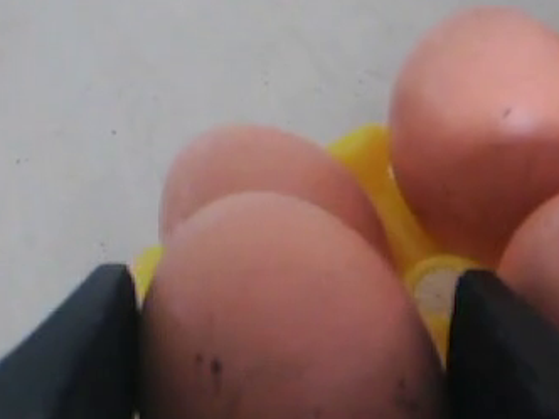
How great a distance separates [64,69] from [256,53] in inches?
3.41

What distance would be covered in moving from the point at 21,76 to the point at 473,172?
242 mm

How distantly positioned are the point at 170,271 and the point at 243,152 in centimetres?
5.2

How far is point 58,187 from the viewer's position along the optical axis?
0.945 ft

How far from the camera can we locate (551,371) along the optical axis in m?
0.09

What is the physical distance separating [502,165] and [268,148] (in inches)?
1.70

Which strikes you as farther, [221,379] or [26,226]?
[26,226]

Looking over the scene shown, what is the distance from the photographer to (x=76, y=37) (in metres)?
0.34

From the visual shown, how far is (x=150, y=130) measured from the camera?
28.8 cm

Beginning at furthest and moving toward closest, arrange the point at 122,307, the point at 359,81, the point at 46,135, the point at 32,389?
the point at 46,135
the point at 359,81
the point at 122,307
the point at 32,389

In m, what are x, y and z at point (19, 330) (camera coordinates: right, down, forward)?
(-0.077, 0.035, 0.255)

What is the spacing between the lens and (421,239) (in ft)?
0.54

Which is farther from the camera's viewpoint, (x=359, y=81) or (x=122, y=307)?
(x=359, y=81)

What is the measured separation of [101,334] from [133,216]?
0.551 ft

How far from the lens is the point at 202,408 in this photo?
99 mm

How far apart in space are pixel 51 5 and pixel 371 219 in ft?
0.83

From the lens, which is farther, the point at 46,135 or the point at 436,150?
the point at 46,135

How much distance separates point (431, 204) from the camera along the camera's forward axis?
0.514 ft

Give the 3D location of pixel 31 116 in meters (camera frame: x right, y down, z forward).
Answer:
(-0.095, -0.036, 0.319)

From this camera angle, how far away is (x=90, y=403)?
0.318 ft

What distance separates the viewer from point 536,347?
95 mm

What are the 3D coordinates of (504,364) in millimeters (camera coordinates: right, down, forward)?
(25, 17, 96)

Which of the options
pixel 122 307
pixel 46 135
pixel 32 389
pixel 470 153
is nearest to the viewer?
pixel 32 389
